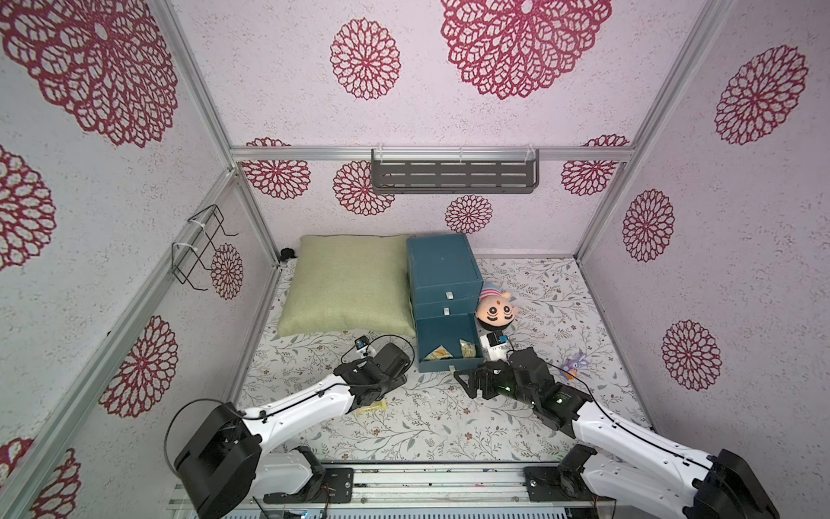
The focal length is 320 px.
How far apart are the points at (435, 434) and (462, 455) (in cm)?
8.3
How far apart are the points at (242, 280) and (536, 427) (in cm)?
99.2
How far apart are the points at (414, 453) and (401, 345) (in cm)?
30.9
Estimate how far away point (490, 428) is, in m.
0.84
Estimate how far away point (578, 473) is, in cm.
63.9
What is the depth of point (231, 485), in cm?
41.4
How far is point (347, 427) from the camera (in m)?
0.85
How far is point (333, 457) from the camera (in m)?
0.80
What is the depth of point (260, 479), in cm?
50.8
